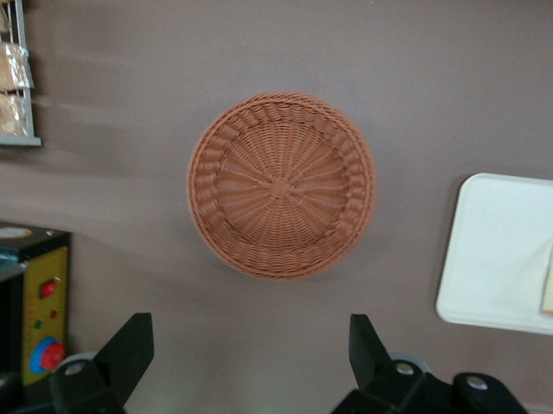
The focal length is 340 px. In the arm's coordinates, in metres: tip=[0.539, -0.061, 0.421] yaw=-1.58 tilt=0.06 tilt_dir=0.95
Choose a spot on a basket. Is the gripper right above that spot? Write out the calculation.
Basket: at (282, 183)
Where the gripper would land: (281, 210)
Gap right in the picture ≈ 0.002 m
Gap up in the picture ≈ 0.046 m
Picture right, in the arm's axes = (cos(yaw), sin(yaw)) = (cos(-1.58), sin(-1.58)) = (-0.009, -1.000)
Picture up, in the arm's axes = (-sin(yaw), cos(yaw)) = (1.000, -0.009)
Move = gap right × picture right + gap up × picture up = 0.002 × (-0.009, -1.000) + 0.046 × (1.000, -0.009) = (0.046, -0.002) m
Target = tip + move = (0.539, -0.061) + (0.046, -0.002) = (0.585, -0.063) m
Distance to move = √(0.046² + (-0.002)²) = 0.046 m
Lined up (within 0.02 m)? 0.046 ≥ 0.02, so no
